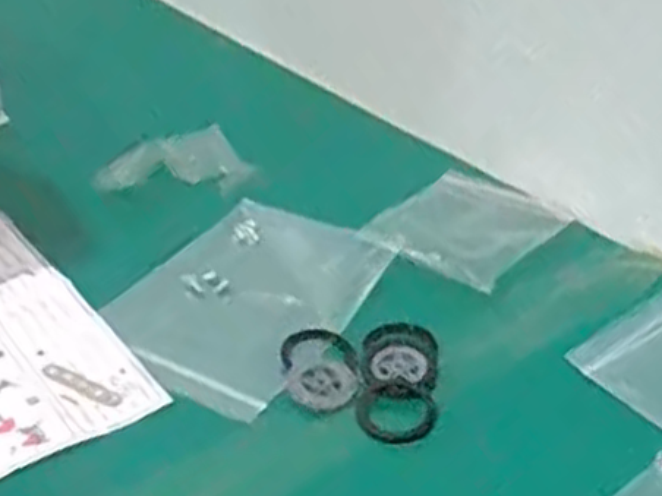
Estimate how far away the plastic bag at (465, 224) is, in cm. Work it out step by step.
Edges: (361, 232), (570, 220)
Actual span ≈ 12.3 cm
Apparent span = √((570 - 361)² + (232 - 220)²) = 209 px
Focal length ≈ 1040 px
Depth = focal length × actual span / apparent span = 1040 × 12.3 / 209 = 61.2 cm
